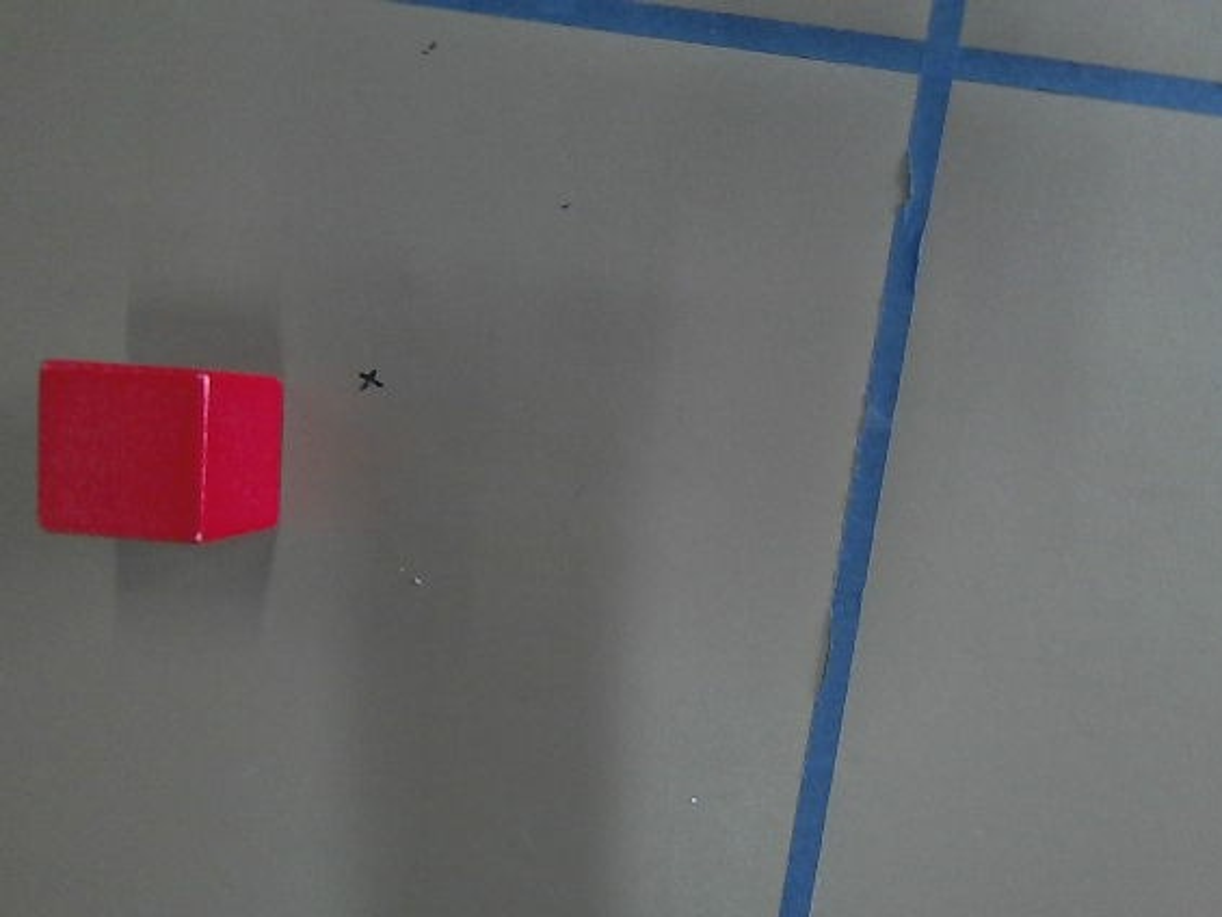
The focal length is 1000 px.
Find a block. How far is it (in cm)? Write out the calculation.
Position in the image: (152, 453)
Edge pixels: (153, 539), (163, 369)
Apparent size = √((163 − 153)² + (539 − 369)²) = 170 px
Physical size ≈ 4.9 cm
Distance from the camera = focal length × physical size / apparent size = 1000 × 4.9 / 170 = 28.8 cm
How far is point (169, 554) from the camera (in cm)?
34.1
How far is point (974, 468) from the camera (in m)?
0.32
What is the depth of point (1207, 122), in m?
0.31
